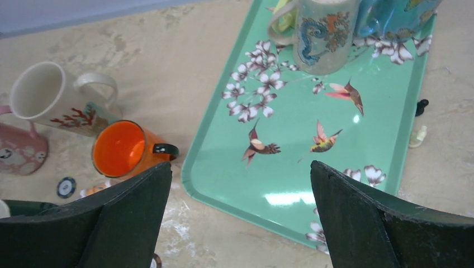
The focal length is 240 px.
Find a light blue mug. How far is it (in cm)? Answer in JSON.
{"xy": [392, 19], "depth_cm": 35.3}
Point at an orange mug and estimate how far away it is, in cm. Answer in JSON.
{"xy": [129, 149], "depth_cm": 42.0}
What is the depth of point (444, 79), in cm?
36.7
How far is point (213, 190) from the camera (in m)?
0.388
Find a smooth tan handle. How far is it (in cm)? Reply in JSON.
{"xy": [281, 40], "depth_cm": 42.2}
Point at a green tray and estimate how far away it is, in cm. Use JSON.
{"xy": [260, 192], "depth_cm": 37.1}
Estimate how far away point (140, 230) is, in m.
0.106
